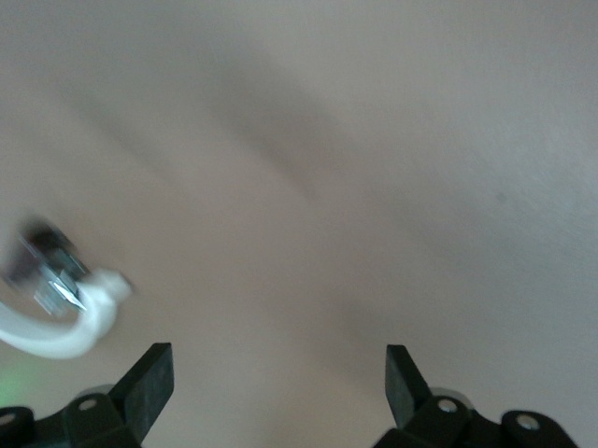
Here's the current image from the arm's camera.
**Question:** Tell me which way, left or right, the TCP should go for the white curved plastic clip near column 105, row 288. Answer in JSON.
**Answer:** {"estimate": "left"}

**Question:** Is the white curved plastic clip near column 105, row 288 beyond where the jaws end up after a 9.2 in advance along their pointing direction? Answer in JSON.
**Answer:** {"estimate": false}

